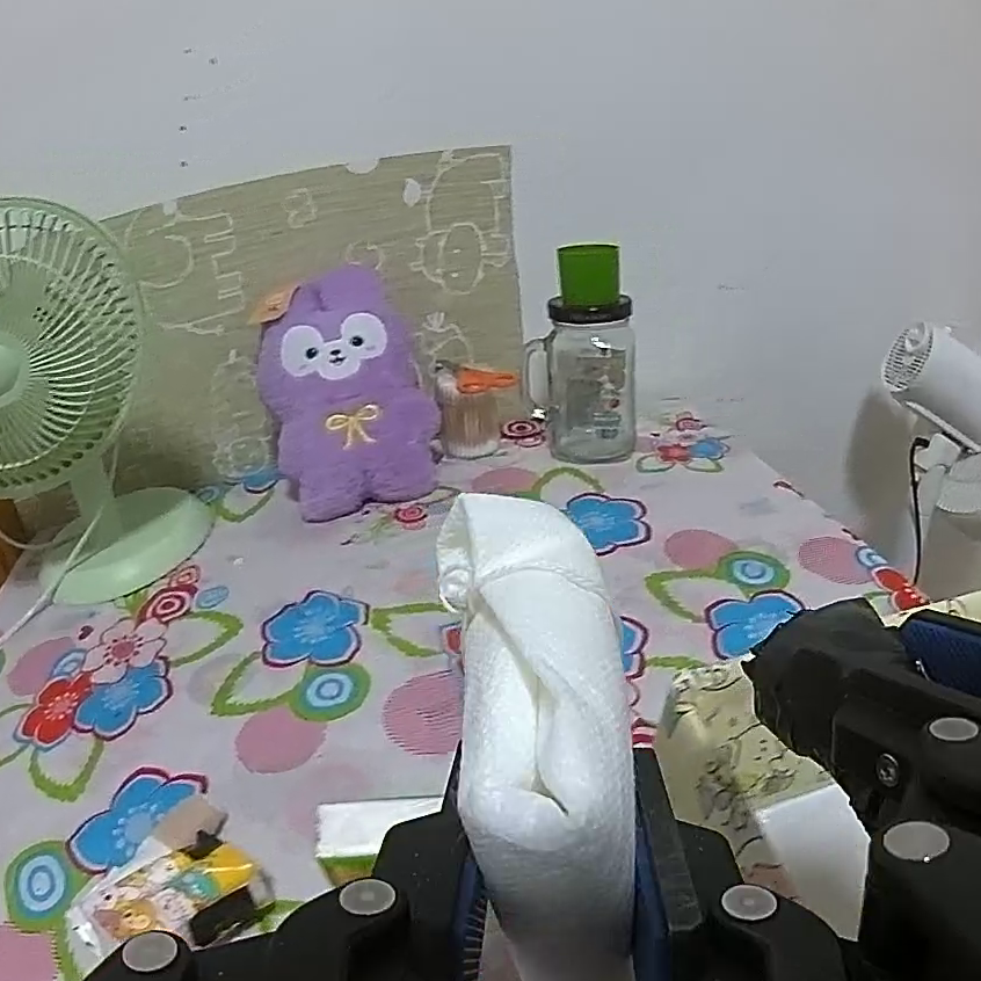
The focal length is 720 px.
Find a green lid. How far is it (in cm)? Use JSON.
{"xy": [588, 268], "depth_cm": 54.9}
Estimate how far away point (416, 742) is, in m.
0.366
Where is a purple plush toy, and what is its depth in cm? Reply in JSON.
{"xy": [338, 377], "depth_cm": 55.6}
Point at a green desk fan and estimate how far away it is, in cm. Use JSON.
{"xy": [8, 320], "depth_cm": 34.3}
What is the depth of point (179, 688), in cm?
41.0
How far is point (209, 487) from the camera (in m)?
0.657
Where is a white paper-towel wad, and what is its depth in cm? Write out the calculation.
Location: (543, 785)
Edge pixels: (459, 784), (633, 768)
Apparent span = sqrt((633 - 459)^2 + (784 - 768)^2) = 175 px
True span: about 2.1 cm
Depth = focal length * true span / apparent span = 720 * 2.1 / 175 = 8.6 cm
